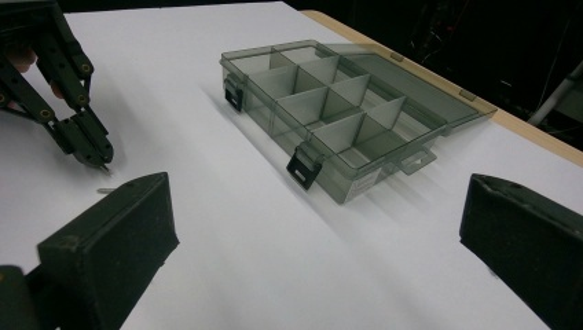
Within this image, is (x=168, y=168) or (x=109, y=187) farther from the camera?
(x=168, y=168)

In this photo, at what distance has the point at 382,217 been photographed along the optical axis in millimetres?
233

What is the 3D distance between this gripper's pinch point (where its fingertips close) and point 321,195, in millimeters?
130

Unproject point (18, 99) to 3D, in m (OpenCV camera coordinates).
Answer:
(-0.169, -0.040, 0.184)

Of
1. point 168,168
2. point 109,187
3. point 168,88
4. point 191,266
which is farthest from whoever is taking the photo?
point 168,88

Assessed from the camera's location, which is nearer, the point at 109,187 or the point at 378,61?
the point at 109,187

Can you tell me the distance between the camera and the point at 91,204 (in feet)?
0.67

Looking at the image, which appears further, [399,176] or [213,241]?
[399,176]

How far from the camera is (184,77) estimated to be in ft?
1.13

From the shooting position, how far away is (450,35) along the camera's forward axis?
1.75 meters

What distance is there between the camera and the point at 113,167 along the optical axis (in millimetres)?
232

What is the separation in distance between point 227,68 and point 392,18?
57.83 inches

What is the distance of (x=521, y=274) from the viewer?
0.232 ft

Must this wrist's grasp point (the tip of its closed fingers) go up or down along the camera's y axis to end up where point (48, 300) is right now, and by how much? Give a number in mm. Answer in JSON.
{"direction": "down", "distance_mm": 17}

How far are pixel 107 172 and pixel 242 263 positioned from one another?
129mm

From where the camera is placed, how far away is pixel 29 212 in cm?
19.5

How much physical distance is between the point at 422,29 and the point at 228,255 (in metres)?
1.77

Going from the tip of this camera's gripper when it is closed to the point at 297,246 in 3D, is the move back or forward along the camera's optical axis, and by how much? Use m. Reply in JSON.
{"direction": "forward", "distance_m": 0.092}

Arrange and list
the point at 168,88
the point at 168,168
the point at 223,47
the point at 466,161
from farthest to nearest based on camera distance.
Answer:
the point at 223,47
the point at 168,88
the point at 466,161
the point at 168,168

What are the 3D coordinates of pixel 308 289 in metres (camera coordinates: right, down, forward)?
(0.011, 0.077, 0.184)

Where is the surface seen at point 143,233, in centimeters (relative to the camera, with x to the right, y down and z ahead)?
(-3.5, 1.6, 7.1)

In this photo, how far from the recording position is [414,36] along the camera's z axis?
1541 millimetres

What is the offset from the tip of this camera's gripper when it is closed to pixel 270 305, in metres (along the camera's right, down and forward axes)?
(-0.021, 0.076, 0.061)

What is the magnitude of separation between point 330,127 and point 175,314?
16.8cm

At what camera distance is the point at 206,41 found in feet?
1.38

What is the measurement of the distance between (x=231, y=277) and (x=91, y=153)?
0.434ft

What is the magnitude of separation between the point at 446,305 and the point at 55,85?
0.30 metres
